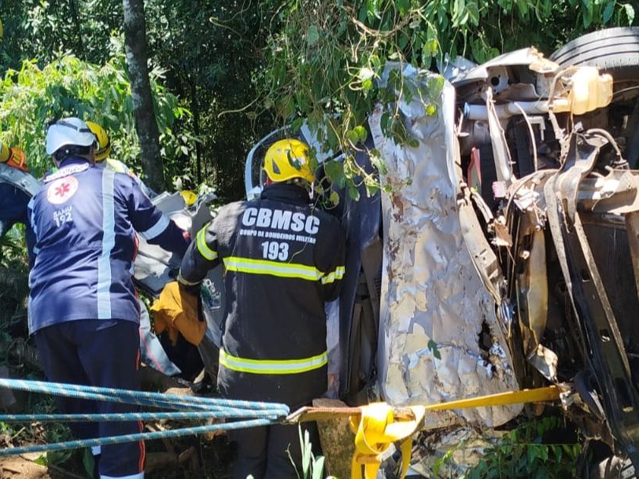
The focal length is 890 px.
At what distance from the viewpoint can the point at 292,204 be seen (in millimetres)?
4054

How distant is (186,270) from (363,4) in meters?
1.47

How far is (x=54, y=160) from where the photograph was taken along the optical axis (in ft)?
14.8

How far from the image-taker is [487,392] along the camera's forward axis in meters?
3.69

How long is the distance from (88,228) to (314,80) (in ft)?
4.22

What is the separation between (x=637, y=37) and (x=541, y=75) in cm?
48

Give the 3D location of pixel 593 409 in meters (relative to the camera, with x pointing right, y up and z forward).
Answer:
(0.94, -0.58, 3.01)

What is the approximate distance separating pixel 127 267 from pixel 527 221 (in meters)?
2.01

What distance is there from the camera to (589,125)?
3673mm

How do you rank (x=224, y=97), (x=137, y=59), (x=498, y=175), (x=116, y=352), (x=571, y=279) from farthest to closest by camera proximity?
(x=224, y=97) > (x=137, y=59) > (x=116, y=352) > (x=498, y=175) > (x=571, y=279)

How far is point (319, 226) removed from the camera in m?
3.98

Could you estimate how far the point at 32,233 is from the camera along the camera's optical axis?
16.7 ft

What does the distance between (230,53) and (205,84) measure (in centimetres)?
39

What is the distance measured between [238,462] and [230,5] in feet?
13.6

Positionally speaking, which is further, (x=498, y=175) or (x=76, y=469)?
(x=76, y=469)

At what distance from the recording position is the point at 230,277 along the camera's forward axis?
164 inches

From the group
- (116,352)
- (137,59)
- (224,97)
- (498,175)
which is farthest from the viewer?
(224,97)

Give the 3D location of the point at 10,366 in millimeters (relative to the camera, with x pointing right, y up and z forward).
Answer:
(-1682, -696, 5005)

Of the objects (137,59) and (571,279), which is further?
(137,59)

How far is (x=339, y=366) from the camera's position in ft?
13.9

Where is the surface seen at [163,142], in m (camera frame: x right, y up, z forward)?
(-1.22, 0.76, 7.08)

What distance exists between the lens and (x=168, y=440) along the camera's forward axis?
15.5 feet

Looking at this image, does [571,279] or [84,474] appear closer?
[571,279]
